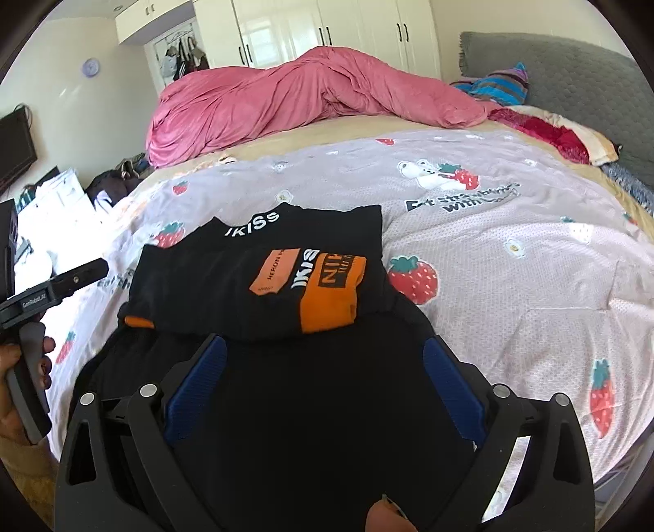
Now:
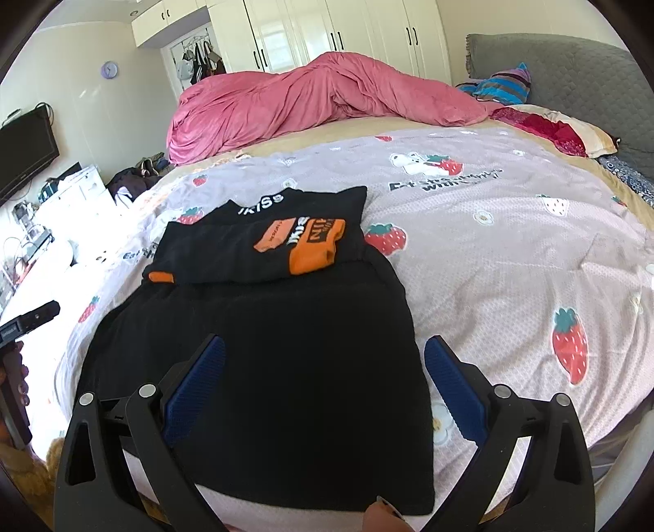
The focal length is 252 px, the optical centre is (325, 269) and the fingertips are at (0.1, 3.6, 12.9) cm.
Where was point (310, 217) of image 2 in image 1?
[319, 251]
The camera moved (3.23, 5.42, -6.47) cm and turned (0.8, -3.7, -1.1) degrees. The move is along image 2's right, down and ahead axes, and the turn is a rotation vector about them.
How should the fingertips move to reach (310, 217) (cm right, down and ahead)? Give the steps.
Same point in image 1: (319, 251)
Lens distortion: small
Corrected for the turn = (319, 251) rotated by (-0.8, 3.7, 1.1) degrees = (336, 255)
Disparity in y = 255 − 217 = 38 px
Pixels from centre = 255 − 269 = -14 px
Depth = (focal length × move down − pixels from centre × move ahead) ÷ disparity = (252 × 5.42 − (-14) × (-6.47)) ÷ 38 = (1365.84 − 90.58) ÷ 38 = 1275.26 ÷ 38 = 33.6 cm
Right of the camera = (x − centre x) × depth ÷ focal length = (310 − 325) × 33.6 ÷ 252 = -2.0 cm
Down from the camera = (y − centre y) × depth ÷ focal length = (217 − 269) × 33.6 ÷ 252 = -6.9 cm
From the fingertips = (right, down, depth) − fingertips = (-2.0, -6.9, 33.6) − (0.1, 3.6, 12.9) = (-2.1, -10.5, 20.7) cm
Between the fingers? no
